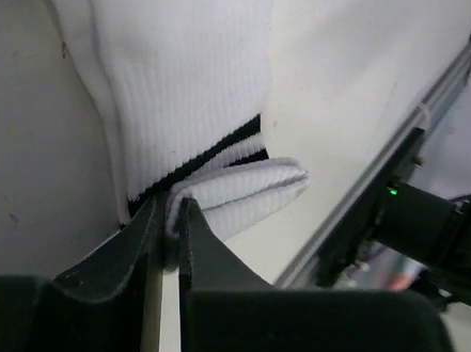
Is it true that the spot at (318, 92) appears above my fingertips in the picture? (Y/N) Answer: Y
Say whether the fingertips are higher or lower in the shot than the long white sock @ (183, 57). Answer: lower
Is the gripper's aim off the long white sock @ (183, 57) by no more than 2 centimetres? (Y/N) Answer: N
